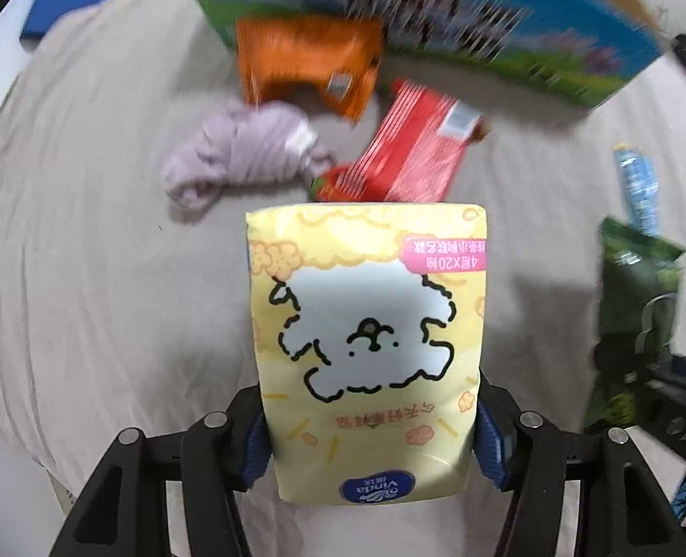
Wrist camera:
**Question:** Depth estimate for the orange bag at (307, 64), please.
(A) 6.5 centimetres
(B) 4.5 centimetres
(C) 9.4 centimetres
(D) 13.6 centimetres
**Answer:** D

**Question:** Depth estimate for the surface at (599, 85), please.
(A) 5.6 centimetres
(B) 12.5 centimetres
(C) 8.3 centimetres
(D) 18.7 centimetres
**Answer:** B

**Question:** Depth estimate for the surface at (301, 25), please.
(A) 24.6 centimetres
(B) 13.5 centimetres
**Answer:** B

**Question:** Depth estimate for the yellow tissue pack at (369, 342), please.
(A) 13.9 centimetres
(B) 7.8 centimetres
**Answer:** B

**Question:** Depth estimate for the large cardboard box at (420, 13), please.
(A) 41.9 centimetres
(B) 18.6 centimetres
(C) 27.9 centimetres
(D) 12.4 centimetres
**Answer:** D

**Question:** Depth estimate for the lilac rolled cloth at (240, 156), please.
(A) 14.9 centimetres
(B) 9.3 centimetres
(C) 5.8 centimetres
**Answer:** A

